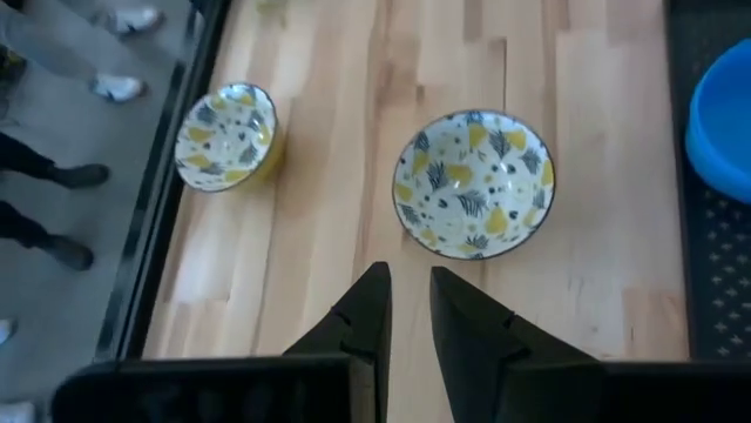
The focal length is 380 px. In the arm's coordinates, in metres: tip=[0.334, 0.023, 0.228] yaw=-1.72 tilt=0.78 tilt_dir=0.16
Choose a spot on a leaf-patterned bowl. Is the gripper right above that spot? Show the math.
Leaf-patterned bowl: at (473, 175)
Going straight down, the gripper lands at: (472, 338)
Error right in the picture ≈ 0.014 m
Error up in the picture ≈ 0.135 m
Picture right, in the arm's axes = (cos(yaw), sin(yaw)) = (cos(-1.72), sin(-1.72)) = (-0.149, -0.989)
Picture up, in the arm's axes = (-sin(yaw), cos(yaw)) = (0.989, -0.149)
Move = error right × picture right + error up × picture up = 0.014 × (-0.149, -0.989) + 0.135 × (0.989, -0.149) = (0.131, -0.034) m
Goal = tip + move = (0.334, 0.023) + (0.131, -0.034) = (0.465, -0.011) m
Length of the move = √(0.131² + (-0.034)²) = 0.135 m
Lined up (within 0.02 m)? 0.135 ≥ 0.02, so no
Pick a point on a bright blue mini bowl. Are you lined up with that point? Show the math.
Bright blue mini bowl: at (731, 136)
Going straight down, the gripper lands at: (472, 338)
Error right in the picture ≈ 0.203 m
Error up in the picture ≈ 0.135 m
Picture right, in the arm's axes = (cos(yaw), sin(yaw)) = (cos(-1.72), sin(-1.72)) = (-0.149, -0.989)
Picture up, in the arm's axes = (-sin(yaw), cos(yaw)) = (0.989, -0.149)
Move = error right × picture right + error up × picture up = 0.203 × (-0.149, -0.989) + 0.135 × (0.989, -0.149) = (0.103, -0.221) m
Goal = tip + move = (0.334, 0.023) + (0.103, -0.221) = (0.437, -0.198) m
Length of the move = √(0.103² + (-0.221)²) = 0.244 m
Lined up (within 0.02 m)? 0.244 ≥ 0.02, so no
